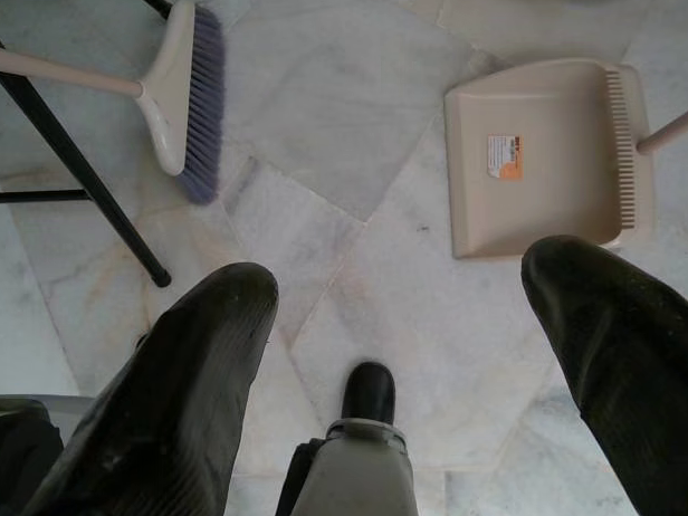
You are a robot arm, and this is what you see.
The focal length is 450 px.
Prompt: What depth would a depth sensor at the camera report for the surface at (617,86)? Answer in metres. Roughly is fine.
Response: 0.57 meters.

Prompt: How far off is the beige dustpan at (546,152) from whoever took this picture? Answer in metres. Roughly is fine.
Response: 0.64 meters.

Prompt: What distance separates the surface at (509,469) from the camera? Answer in metres. Roughly is fine.
Response: 0.64 meters.

Prompt: Where along the depth axis is the surface at (328,204), counting from the camera? Answer in metres. Roughly is fine.
Response: 0.69 meters.

Prompt: The surface at (126,174) — depth? Answer in metres. Roughly is fine.
Response: 0.72 meters.

Prompt: Can you see whether the surface at (58,10) or the surface at (155,260) is farther from the camera?
Response: The surface at (58,10).

Prompt: what is distance of the surface at (115,275) to the camera
Answer in metres. Roughly is fine.
Response: 0.71 meters.

